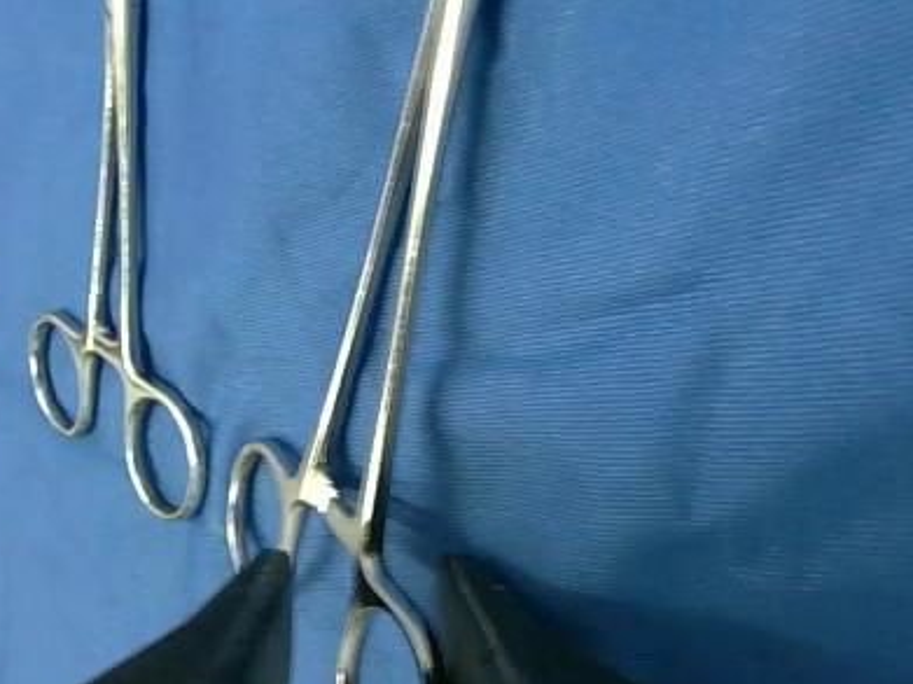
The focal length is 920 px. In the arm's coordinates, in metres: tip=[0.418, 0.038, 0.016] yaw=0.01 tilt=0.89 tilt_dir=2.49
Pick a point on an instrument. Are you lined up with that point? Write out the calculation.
Instrument: at (304, 484)
Going straight down, the gripper lands at: (361, 551)
Offset right in the picture ≈ -0.015 m
Offset up in the picture ≈ 0.006 m
Picture right, in the arm's axes = (cos(yaw), sin(yaw)) = (cos(0.01), sin(0.01)) = (1.000, 0.010)
Picture up, in the arm's axes = (-sin(yaw), cos(yaw)) = (-0.010, 1.000)
Move = offset right * picture right + offset up * picture up = -0.015 * (1.000, 0.010) + 0.006 * (-0.010, 1.000) = (-0.015, 0.006) m
New position = tip + move = (0.418, 0.038) + (-0.015, 0.006) = (0.403, 0.044) m
Length of the move = sqrt((-0.015)^2 + 0.006^2) = 0.016 m
Lined up (within 0.02 m)? 0.016 < 0.02, so yes
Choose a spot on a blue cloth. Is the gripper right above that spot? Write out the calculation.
Blue cloth: at (764, 372)
Going straight down, the gripper lands at: (361, 551)
Offset right in the picture ≈ 0.057 m
Offset up in the picture ≈ 0.041 m
Picture right, in the arm's axes = (cos(yaw), sin(yaw)) = (cos(0.01), sin(0.01)) = (1.000, 0.010)
Picture up, in the arm's axes = (-sin(yaw), cos(yaw)) = (-0.010, 1.000)
Move = offset right * picture right + offset up * picture up = 0.057 * (1.000, 0.010) + 0.041 * (-0.010, 1.000) = (0.057, 0.042) m
New position = tip + move = (0.418, 0.038) + (0.057, 0.042) = (0.475, 0.080) m
Length of the move = sqrt(0.057^2 + 0.042^2) = 0.071 m
Lined up (within 0.02 m)? 0.071 >= 0.02, so no
